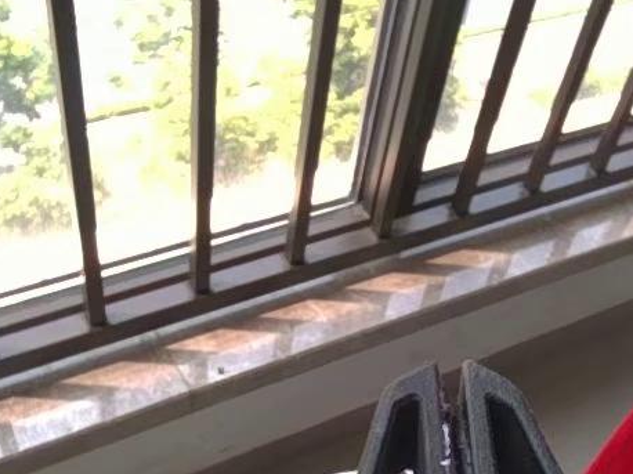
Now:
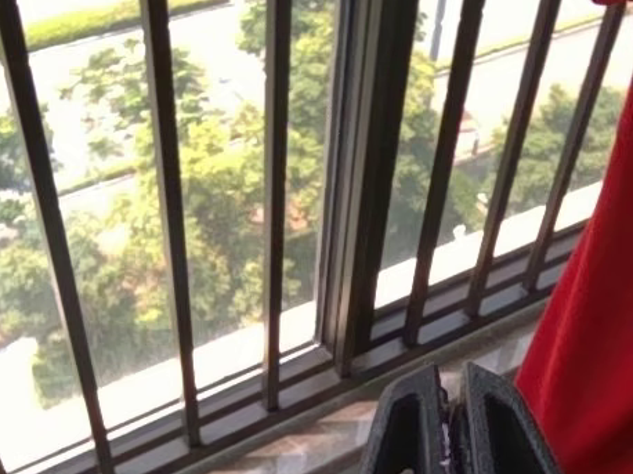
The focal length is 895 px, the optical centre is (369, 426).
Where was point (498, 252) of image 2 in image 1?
[566, 129]
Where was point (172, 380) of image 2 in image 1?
[183, 221]
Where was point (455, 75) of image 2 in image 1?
out of view
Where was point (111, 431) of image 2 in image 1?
[106, 268]
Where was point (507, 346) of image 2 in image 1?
[566, 234]
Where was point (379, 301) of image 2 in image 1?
[428, 166]
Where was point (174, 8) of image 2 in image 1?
out of view
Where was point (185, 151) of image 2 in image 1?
out of view
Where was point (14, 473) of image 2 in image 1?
out of view
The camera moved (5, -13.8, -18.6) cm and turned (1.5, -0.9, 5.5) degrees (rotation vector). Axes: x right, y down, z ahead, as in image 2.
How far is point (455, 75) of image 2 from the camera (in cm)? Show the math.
Same point in image 1: out of view, so can't triangulate
Depth by eye ≈ 109.8 cm
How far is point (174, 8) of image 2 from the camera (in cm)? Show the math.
Same point in image 1: out of view, so can't triangulate
Depth by eye ≈ 88.2 cm
